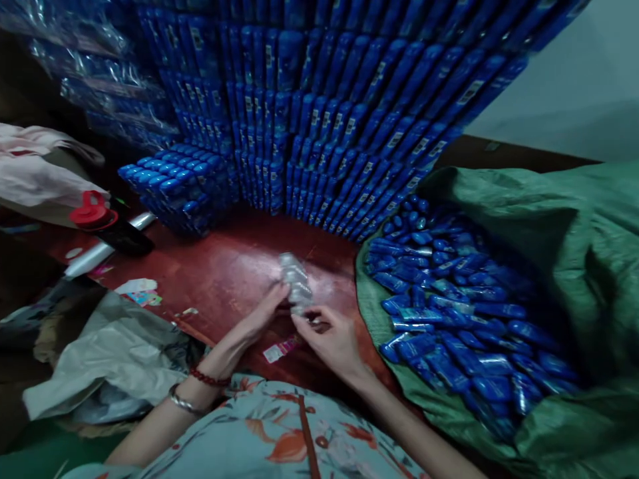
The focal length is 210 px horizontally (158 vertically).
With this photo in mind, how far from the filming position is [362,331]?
42.3cm

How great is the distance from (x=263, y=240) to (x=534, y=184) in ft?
1.71

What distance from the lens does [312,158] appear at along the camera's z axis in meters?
0.38

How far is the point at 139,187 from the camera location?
0.33 metres

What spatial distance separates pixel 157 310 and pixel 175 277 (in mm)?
89

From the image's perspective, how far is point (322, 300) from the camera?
0.45m

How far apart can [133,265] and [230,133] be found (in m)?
0.43

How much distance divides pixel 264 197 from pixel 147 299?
15.53 inches

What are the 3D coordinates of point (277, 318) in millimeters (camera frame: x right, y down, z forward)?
(-81, 198, 392)

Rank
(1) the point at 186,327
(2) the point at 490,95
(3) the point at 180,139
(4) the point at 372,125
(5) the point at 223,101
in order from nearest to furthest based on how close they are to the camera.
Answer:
(2) the point at 490,95 < (4) the point at 372,125 < (5) the point at 223,101 < (1) the point at 186,327 < (3) the point at 180,139

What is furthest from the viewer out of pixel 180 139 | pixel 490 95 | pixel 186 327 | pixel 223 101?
pixel 180 139

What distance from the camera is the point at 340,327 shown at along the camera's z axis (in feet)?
0.96

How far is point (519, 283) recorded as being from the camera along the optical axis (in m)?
0.47

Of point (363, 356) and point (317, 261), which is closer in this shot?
point (363, 356)

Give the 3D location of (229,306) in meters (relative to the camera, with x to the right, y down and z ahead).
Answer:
(-0.182, 0.180, 0.401)

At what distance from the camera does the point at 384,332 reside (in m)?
0.42

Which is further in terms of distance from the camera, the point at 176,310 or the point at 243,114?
the point at 176,310

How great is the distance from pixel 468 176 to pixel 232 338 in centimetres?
57.0

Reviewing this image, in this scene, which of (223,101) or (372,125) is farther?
(223,101)

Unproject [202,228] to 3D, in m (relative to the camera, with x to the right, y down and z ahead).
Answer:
(-0.279, -0.036, 0.461)

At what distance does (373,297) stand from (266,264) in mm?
246

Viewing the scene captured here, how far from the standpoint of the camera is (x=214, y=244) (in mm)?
484

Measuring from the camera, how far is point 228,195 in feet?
1.72
